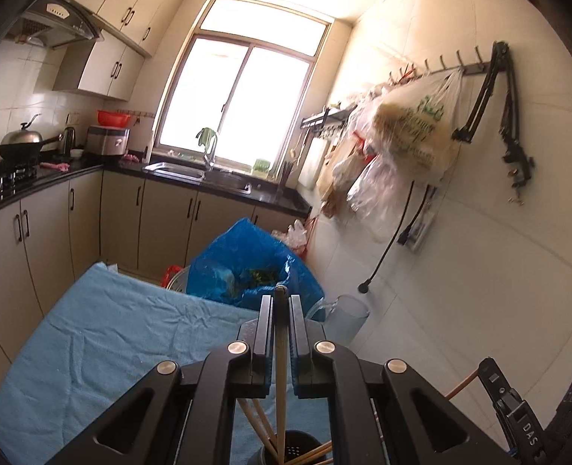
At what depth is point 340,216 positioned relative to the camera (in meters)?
1.039

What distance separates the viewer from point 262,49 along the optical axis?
1557mm

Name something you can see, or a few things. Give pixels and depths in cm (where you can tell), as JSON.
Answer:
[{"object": "chopstick", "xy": [280, 386]}, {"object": "dark holder", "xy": [289, 457]}, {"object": "blue-covered table", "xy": [107, 329], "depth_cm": 31.7}]

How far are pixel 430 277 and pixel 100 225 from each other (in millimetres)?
1876

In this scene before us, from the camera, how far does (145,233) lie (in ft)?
4.439

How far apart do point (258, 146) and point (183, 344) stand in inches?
70.32

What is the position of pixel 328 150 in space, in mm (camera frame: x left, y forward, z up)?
(-271, 1387, 525)

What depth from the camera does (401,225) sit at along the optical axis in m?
0.613

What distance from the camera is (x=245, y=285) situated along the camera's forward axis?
31.88 inches

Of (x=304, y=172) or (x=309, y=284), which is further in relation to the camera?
(x=304, y=172)

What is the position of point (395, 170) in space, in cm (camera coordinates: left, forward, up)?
(-28.4, 53.7, 16.2)

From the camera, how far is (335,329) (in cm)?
45.0

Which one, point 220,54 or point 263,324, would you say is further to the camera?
point 220,54

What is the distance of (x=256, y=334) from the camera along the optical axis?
87mm

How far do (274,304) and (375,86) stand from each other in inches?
33.48

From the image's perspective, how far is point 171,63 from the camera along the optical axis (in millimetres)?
1383

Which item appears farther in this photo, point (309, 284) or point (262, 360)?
point (309, 284)

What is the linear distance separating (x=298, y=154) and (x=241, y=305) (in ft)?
4.639
